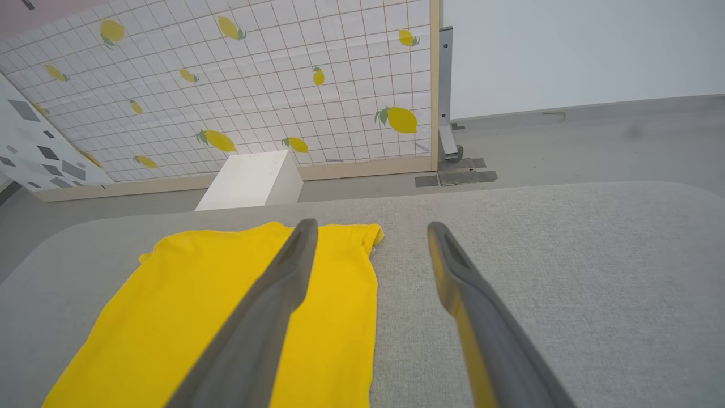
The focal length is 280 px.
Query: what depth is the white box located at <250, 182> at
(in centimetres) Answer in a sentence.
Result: The white box located at <250, 182> sits about 81.6 centimetres away.
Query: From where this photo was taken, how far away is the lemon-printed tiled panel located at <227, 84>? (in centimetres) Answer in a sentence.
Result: It's 75.4 centimetres away.
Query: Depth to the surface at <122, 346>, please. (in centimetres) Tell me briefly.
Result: 27.3 centimetres, roughly.
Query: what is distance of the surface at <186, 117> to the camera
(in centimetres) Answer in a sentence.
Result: The depth is 84.1 centimetres.
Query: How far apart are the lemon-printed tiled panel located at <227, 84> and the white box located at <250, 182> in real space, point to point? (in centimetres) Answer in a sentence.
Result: They're about 27.2 centimetres apart.
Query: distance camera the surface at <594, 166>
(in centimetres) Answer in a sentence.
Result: The depth is 79.2 centimetres.
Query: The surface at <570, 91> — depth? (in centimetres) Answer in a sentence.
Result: It's about 84.2 centimetres away.
